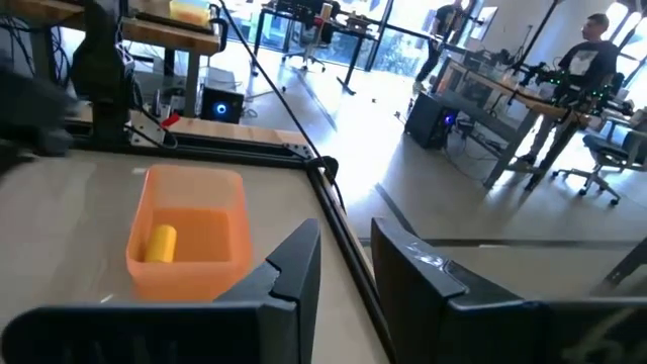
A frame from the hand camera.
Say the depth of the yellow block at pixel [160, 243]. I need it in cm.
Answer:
38.7 cm
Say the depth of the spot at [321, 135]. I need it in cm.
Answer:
291.5 cm
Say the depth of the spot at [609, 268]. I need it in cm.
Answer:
234.1 cm
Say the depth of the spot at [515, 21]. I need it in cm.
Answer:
349.6 cm
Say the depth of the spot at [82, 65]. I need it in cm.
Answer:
46.5 cm
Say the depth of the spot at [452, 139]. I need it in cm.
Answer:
360.9 cm
